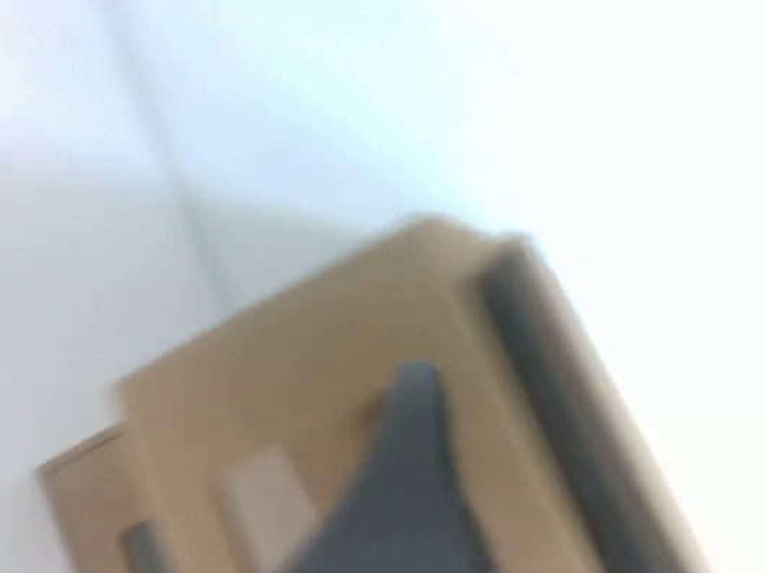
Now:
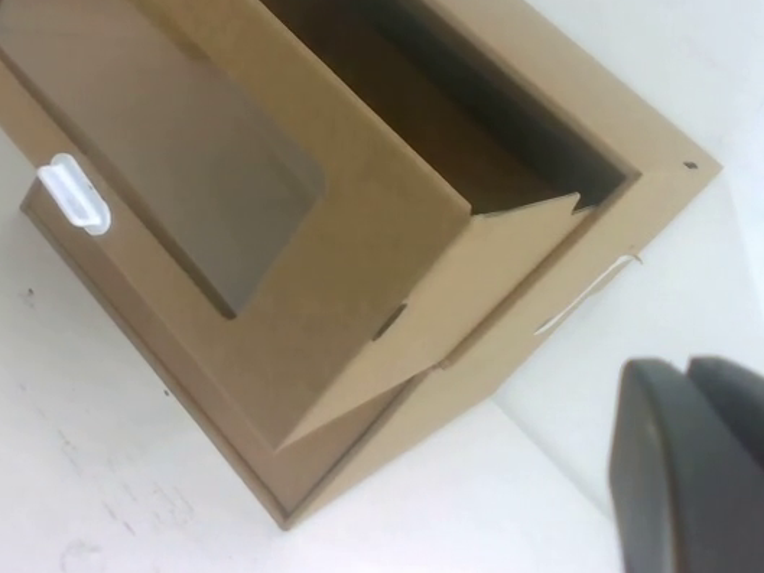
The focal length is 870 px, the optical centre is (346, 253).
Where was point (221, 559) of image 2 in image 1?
out of view
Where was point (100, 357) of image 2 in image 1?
out of view
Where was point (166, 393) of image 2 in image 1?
out of view
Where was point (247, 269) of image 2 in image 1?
out of view
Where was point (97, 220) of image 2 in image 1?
out of view
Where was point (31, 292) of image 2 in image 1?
out of view
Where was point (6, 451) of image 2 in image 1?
out of view
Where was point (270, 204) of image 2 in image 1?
out of view
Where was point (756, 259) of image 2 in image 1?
out of view
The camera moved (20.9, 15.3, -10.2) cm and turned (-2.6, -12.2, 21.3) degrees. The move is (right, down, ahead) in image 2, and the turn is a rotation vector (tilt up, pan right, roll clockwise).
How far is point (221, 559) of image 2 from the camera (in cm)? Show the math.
Same point in image 1: out of view, so can't triangulate
Estimated depth ≈ 47.4 cm
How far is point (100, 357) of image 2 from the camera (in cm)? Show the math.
Same point in image 1: out of view, so can't triangulate
Estimated depth ≈ 54.0 cm
